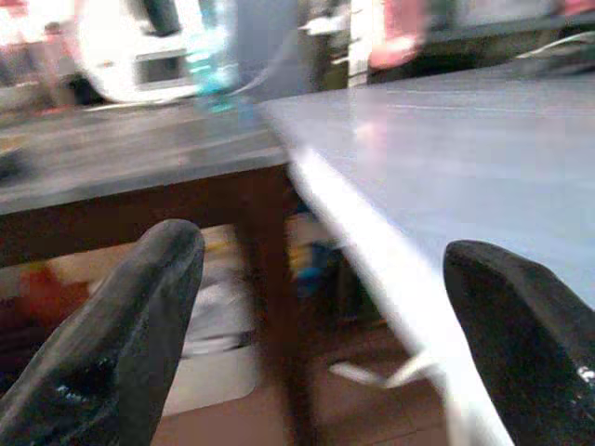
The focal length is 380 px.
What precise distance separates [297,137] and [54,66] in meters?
0.697

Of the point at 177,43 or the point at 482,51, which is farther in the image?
the point at 482,51

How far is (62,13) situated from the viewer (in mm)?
852

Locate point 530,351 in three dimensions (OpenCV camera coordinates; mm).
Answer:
(42, 24, 67)

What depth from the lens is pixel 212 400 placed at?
91.3cm

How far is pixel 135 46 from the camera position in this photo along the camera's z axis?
2.475 feet

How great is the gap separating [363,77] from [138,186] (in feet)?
1.687

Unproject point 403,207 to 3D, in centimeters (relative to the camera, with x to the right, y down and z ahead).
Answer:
(7.5, -0.9, 27.0)

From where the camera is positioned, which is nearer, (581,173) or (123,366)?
(123,366)

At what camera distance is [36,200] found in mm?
390

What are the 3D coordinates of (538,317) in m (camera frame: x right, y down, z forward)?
(0.043, 0.017, 0.066)

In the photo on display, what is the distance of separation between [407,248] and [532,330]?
16.1 cm

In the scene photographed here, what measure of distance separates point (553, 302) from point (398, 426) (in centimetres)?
91.0

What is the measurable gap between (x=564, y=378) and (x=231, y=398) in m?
0.983

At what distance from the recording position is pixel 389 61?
684 millimetres

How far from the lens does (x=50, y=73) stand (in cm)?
82.1

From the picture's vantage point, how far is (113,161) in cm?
46.1

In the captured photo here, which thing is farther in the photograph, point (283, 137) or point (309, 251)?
point (309, 251)

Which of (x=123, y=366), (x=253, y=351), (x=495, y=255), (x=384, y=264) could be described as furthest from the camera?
(x=253, y=351)

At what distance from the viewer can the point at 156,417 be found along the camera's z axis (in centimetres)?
7.4

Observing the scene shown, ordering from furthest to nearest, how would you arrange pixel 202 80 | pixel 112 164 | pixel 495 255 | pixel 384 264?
pixel 202 80 > pixel 112 164 > pixel 384 264 > pixel 495 255

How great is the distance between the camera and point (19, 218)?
394mm

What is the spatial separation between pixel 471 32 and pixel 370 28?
0.907ft
